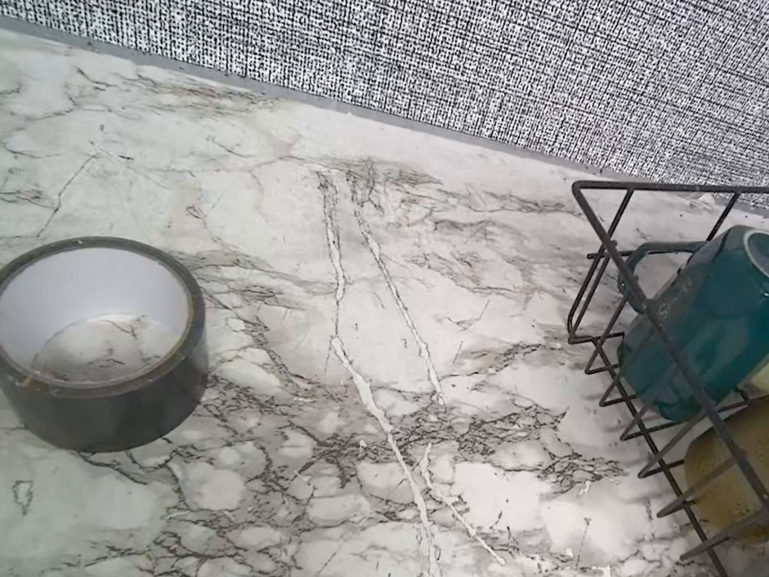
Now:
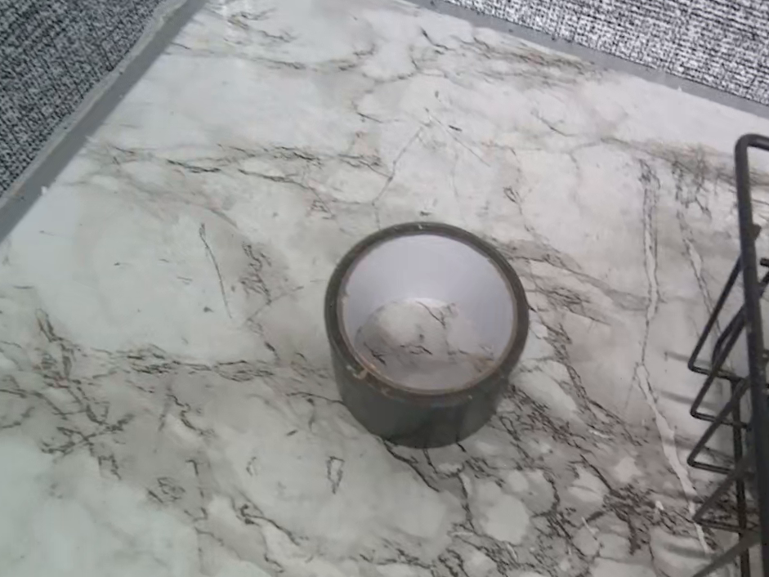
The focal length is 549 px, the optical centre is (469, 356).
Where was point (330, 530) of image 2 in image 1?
[24, 550]
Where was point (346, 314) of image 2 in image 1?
[2, 331]
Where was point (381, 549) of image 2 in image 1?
[88, 552]
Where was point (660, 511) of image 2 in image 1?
[364, 448]
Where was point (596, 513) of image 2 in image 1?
[308, 464]
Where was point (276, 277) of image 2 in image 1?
out of view
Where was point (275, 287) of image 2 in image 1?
out of view
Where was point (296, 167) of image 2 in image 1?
out of view
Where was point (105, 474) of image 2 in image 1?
out of view
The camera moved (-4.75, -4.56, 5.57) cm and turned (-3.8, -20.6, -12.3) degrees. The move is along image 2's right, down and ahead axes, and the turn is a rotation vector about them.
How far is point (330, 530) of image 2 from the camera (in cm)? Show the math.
Same point in image 1: (24, 550)
Lens distortion: small, but non-square pixels can throw off triangulation
Depth ≈ 25.0 cm
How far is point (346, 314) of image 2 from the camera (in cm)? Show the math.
Same point in image 1: (2, 331)
Lens distortion: small
Without the rotation = (2, 331) rotated by (3.8, 20.6, 12.3) degrees = (283, 240)
Parallax in y = 240 - 314 = -74 px
Pixels from centre = 240 - 356 = -116 px
Depth = (focal length * move down - pixels from centre * move ahead) / parallax = (549 * (-4.56) - (-116) * 5.57) / (-74) = (-2503.44 - (-646.12)) / (-74) = -1857.32 / (-74) = 25.1 cm
